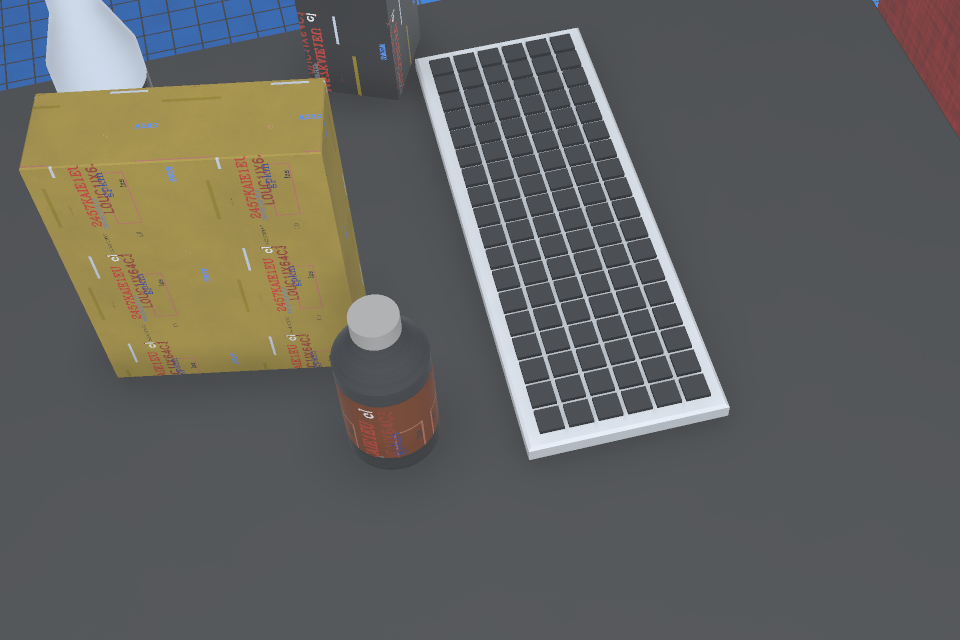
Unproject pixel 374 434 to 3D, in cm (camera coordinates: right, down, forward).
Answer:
(-6.3, 6.9, 82.0)

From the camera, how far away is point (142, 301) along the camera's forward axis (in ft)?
2.74

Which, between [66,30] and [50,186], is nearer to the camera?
[50,186]

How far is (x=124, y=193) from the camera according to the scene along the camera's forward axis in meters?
0.75

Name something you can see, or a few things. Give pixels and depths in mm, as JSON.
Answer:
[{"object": "bottle", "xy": [385, 385], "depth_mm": 781}, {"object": "box", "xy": [199, 222], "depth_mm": 775}]

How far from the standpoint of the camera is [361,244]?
960mm

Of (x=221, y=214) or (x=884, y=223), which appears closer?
(x=221, y=214)

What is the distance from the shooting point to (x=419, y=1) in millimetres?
2029

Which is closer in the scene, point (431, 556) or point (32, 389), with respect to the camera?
point (431, 556)

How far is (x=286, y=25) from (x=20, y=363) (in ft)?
3.91

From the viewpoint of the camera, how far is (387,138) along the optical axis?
1017mm

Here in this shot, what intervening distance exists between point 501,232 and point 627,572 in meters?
0.26

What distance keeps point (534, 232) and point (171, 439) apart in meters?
0.28

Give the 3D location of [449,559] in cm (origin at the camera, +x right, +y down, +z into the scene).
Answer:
(-1.8, 14.4, 81.6)

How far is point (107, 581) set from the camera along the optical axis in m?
0.82

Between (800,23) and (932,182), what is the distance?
0.597 feet

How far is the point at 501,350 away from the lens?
0.89m

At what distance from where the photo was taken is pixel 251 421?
2.883 feet
